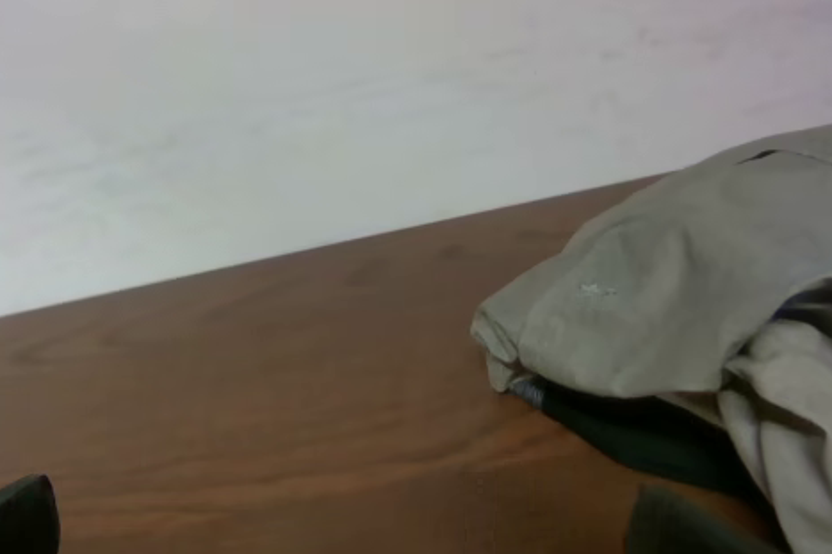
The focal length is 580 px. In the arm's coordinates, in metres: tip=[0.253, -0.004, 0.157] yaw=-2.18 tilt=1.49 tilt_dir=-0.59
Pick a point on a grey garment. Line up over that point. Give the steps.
Grey garment: pixel (651, 309)
Spot straight below the gripper: below the picture
Offset right in the picture ≈ 0.115 m
Offset up in the picture ≈ 0.146 m
Picture right, in the arm's axes = (cos(yaw), sin(yaw)) = (cos(-2.18), sin(-2.18)) = (-0.572, -0.820)
Picture up, in the arm's axes = (-sin(yaw), cos(yaw)) = (0.820, -0.572)
Move = offset right * picture right + offset up * picture up = 0.115 * (-0.572, -0.820) + 0.146 * (0.820, -0.572) = (0.054, -0.178) m
Goal = tip + move = (0.253, -0.004) + (0.054, -0.178) = (0.307, -0.182) m
Distance to move = sqrt(0.054^2 + (-0.178)^2) = 0.186 m
Lined up to begin with (within 0.02 m)? 0.186 >= 0.02, so no
